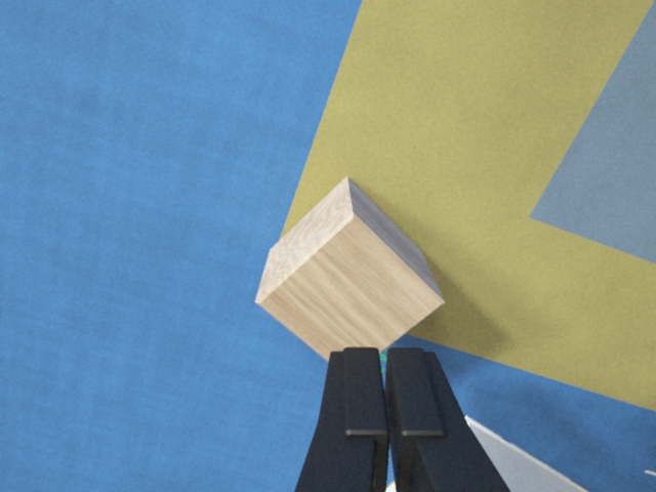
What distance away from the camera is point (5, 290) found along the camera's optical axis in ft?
0.50

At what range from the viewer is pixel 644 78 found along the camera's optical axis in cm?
12.6

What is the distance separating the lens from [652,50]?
123 mm

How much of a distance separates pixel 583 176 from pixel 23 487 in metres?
0.25

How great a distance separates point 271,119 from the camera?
0.427 ft

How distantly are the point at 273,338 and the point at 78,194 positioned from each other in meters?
0.08

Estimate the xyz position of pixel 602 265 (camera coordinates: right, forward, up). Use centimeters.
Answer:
(9.2, 15.0, -0.7)

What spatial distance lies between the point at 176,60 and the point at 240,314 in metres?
0.08

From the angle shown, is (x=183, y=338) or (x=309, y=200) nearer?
(x=309, y=200)

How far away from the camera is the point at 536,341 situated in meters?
0.16

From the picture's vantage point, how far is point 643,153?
0.13m

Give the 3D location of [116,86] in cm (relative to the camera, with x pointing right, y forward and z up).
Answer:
(-6.0, 12.7, 4.5)

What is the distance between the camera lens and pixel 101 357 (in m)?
0.16

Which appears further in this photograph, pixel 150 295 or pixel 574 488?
pixel 574 488

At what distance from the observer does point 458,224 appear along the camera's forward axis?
0.14 m

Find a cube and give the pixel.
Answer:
(347,277)

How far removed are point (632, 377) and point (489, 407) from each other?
0.178 ft
